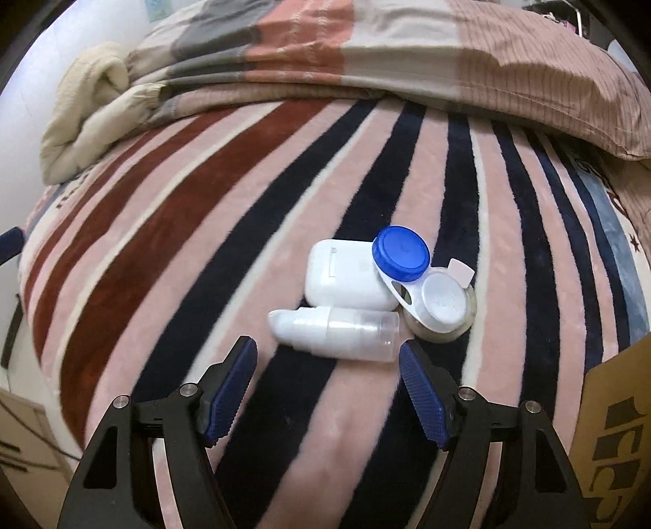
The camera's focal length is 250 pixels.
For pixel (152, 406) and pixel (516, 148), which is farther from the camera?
My answer is pixel (516, 148).
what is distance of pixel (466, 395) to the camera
That's 6.9 cm.
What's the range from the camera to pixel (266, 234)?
Somewhere near 16.4 cm.
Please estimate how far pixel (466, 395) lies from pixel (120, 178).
About 42.3 cm.
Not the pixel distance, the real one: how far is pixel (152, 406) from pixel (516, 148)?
About 41.5 cm.
